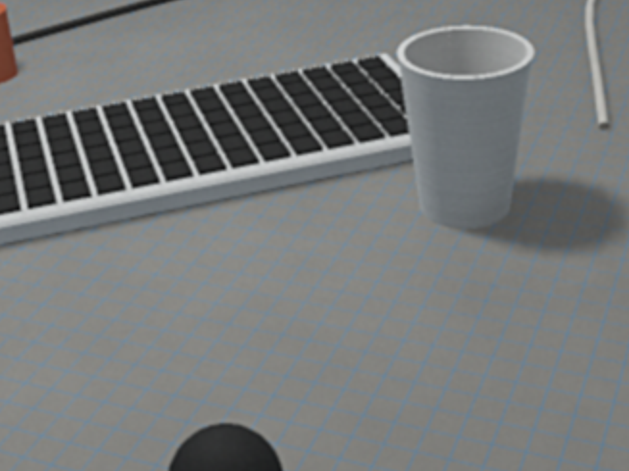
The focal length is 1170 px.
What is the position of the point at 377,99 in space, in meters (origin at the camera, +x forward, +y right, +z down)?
(0.715, 0.039, -0.084)

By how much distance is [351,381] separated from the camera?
0.511m

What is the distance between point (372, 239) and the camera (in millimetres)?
609

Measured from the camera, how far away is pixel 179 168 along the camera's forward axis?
2.140 feet

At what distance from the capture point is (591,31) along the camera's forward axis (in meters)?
0.817

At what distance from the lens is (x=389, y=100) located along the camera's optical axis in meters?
0.712

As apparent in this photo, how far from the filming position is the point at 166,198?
639mm

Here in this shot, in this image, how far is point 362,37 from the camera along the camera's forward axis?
847mm

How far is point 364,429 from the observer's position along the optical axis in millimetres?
485

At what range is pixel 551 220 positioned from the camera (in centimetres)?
61.5
